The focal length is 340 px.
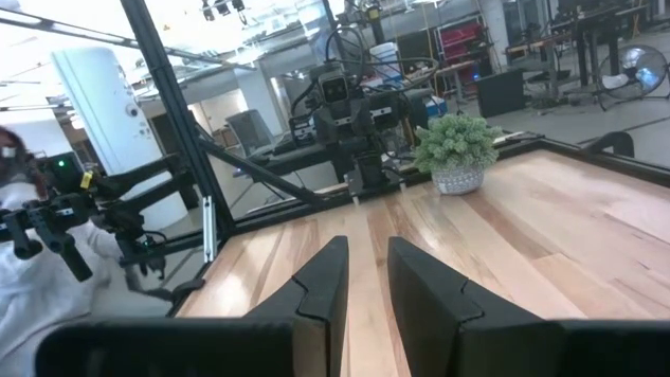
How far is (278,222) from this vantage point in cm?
79.2

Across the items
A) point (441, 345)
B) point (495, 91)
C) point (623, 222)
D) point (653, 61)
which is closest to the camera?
point (441, 345)

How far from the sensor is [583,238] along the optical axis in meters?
0.410

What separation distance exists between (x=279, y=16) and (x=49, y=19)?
238.3 cm

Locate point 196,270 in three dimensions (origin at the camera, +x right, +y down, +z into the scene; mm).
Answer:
(-276, 163, 684)

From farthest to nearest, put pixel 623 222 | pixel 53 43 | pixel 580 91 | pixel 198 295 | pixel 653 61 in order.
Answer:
pixel 580 91 > pixel 653 61 > pixel 53 43 > pixel 198 295 > pixel 623 222

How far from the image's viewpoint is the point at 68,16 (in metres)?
2.926

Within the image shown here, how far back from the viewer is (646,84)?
135.45 inches

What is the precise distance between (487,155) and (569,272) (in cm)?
27.1

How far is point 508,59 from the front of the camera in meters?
4.408

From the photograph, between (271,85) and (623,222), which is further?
(271,85)

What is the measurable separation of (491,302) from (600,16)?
4.984 meters

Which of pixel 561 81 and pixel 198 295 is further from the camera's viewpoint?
pixel 561 81

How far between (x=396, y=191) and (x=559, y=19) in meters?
4.441

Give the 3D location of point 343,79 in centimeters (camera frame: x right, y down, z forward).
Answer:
(1.5, -18.8, 59.8)

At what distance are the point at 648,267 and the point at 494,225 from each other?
0.183 meters

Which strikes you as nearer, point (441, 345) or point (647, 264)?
point (441, 345)

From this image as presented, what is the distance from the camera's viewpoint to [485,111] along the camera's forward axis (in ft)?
14.804

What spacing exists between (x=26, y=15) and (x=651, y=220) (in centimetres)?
386.2

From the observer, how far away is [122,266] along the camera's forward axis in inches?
32.09

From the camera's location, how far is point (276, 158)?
50.78 inches

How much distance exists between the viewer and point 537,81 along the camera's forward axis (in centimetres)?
434.3

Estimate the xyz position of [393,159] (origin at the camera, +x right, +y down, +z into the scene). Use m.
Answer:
(0.142, -0.071, 0.845)
